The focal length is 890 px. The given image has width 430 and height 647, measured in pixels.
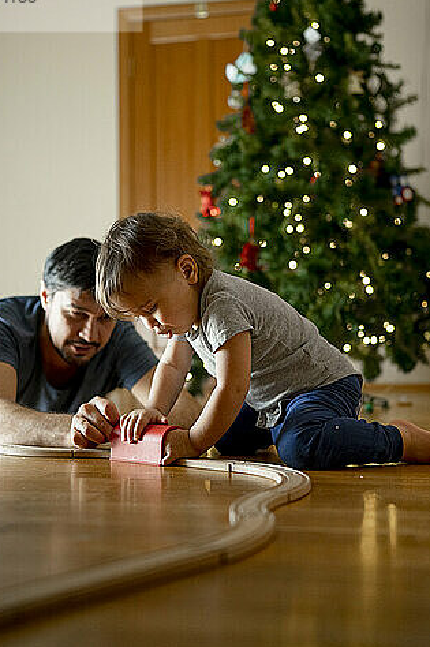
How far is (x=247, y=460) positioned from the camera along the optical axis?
1728 mm

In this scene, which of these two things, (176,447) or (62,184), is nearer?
(176,447)

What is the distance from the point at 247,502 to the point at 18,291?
4529 mm

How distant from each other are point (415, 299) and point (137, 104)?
263 centimetres

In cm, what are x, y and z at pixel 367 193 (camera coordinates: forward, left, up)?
(335, -57, 49)

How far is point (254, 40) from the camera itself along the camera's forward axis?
338 centimetres

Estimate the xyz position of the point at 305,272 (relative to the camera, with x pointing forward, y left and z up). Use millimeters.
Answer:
(3206, -323, 183)

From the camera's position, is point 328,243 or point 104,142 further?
point 104,142

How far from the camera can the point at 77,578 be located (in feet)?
2.48

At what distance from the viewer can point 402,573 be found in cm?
83

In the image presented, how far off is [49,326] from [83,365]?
0.54ft

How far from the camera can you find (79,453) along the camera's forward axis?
1.73 meters

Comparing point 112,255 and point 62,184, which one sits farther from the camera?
point 62,184

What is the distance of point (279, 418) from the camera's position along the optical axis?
1.78m

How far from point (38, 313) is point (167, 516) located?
1099 millimetres

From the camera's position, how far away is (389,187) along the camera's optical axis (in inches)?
137

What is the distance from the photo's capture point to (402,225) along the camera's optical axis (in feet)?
11.2

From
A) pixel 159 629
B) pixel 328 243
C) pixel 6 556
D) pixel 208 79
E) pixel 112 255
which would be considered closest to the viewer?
pixel 159 629

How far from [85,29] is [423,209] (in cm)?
233

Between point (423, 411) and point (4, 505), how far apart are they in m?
2.36

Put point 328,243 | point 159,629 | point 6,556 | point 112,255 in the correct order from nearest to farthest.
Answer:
point 159,629 → point 6,556 → point 112,255 → point 328,243

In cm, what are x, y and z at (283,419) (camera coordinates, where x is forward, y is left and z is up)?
(176, -13, -19)

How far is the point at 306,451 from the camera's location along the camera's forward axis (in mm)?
1603
